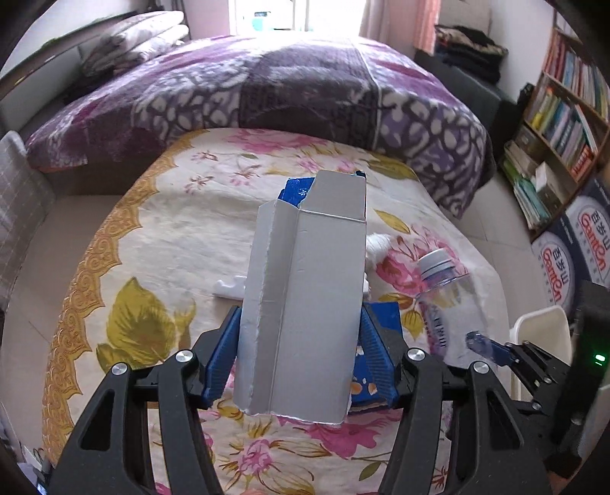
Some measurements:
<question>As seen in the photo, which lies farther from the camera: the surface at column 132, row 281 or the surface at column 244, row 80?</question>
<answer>surface at column 244, row 80</answer>
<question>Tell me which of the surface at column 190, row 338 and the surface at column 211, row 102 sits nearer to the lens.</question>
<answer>surface at column 190, row 338</answer>
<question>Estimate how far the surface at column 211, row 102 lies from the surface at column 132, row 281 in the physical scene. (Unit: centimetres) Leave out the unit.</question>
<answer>36.5</answer>
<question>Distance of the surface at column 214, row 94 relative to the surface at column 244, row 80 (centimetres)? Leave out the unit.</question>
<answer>6.6</answer>
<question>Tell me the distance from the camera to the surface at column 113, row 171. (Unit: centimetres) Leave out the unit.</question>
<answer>51.8</answer>
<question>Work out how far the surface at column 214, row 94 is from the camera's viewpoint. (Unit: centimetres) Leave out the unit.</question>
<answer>36.6</answer>
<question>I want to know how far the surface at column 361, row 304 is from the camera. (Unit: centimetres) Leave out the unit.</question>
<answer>11.3</answer>
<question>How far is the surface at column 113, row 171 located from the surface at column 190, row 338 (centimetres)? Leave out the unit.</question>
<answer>65.4</answer>
